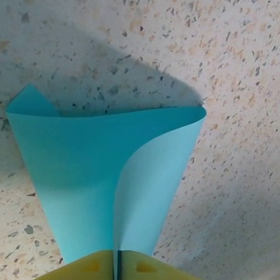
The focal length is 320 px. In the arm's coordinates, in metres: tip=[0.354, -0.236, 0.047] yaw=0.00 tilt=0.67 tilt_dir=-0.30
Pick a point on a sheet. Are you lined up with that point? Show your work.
Sheet: pixel (98, 166)
Going straight down, the gripper lands at: (63, 203)
Offset right in the picture ≈ 0.015 m
Offset up in the picture ≈ 0.010 m
Picture right, in the arm's axes = (cos(yaw), sin(yaw)) = (cos(0.00), sin(0.00)) = (1.000, 0.000)
Picture up, in the arm's axes = (-sin(yaw), cos(yaw)) = (0.000, 1.000)
Move = offset right × picture right + offset up × picture up = 0.015 × (1.000, 0.000) + 0.010 × (0.000, 1.000) = (0.015, 0.010) m
Target = tip + move = (0.354, -0.236) + (0.015, 0.010) = (0.369, -0.226) m
Length of the move = √(0.015² + 0.010²) = 0.018 m
Lined up (within 0.02 m)? 0.018 < 0.02, so yes
